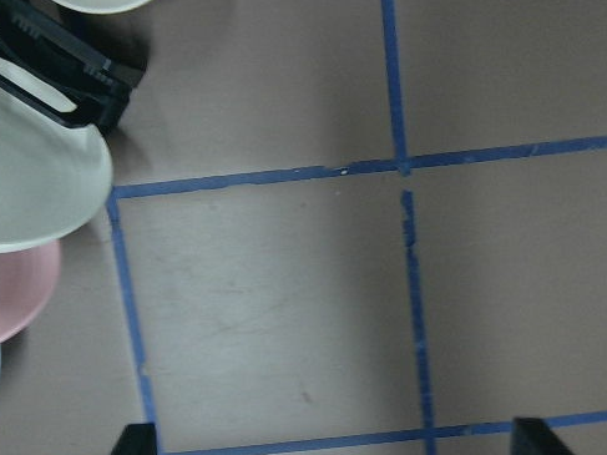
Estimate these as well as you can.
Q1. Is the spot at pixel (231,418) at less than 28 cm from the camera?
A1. No.

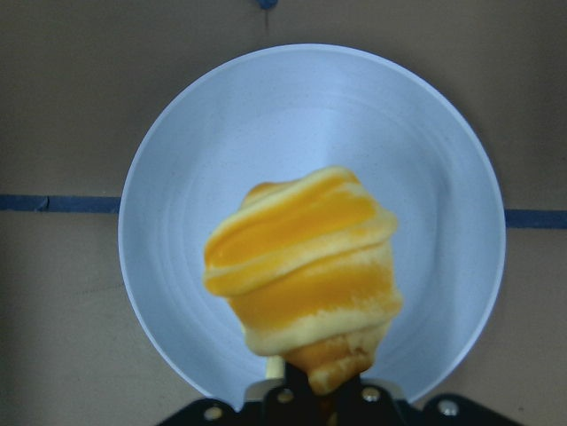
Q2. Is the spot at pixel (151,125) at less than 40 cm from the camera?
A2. Yes.

